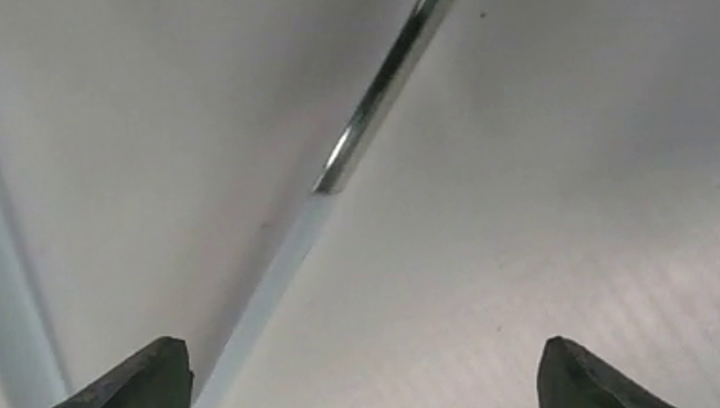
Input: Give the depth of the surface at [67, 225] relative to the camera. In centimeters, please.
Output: 21.5 centimeters.
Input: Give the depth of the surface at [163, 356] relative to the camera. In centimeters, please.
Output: 12.8 centimeters.
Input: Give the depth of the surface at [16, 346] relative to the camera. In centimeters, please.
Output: 23.5 centimeters.
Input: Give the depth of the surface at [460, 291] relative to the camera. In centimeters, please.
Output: 19.2 centimeters.
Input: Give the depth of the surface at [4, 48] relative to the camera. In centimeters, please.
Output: 20.3 centimeters.
